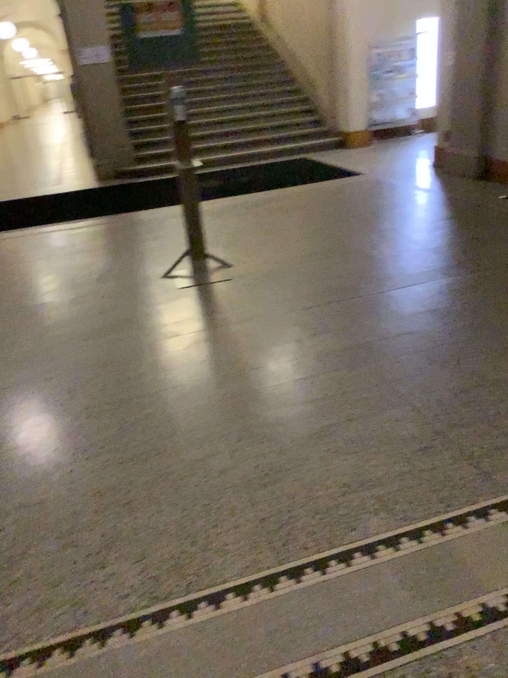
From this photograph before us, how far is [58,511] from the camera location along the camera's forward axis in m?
2.00

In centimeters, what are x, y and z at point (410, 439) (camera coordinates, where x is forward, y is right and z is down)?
(219, 61, 42)

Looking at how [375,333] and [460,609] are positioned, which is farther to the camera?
[375,333]

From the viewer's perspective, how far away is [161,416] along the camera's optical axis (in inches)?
98.7

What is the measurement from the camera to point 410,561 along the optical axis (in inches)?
65.4

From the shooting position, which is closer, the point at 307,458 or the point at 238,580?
the point at 238,580

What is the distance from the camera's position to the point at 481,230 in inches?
178

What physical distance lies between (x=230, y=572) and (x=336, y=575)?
1.03 ft

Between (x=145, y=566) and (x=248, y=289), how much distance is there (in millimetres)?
2350

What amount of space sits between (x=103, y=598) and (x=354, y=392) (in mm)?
1367

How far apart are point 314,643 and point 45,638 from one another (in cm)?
74

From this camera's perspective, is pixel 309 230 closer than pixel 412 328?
No

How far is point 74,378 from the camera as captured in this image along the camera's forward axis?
2902 mm

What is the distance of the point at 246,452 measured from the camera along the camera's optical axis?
2.22 metres

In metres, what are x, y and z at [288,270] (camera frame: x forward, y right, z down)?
(4.09, 0.26, -0.45)

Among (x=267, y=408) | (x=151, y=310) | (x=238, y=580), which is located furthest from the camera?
(x=151, y=310)

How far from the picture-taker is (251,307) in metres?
3.53

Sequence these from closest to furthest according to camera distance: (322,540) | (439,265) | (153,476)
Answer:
(322,540), (153,476), (439,265)

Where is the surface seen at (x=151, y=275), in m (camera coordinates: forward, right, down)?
(4.28, -0.78, -0.43)

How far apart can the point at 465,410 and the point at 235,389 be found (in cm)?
102

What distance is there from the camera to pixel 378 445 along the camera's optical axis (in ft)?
7.14

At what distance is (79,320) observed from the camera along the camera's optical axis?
3617 mm

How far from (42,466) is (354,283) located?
2.29 metres
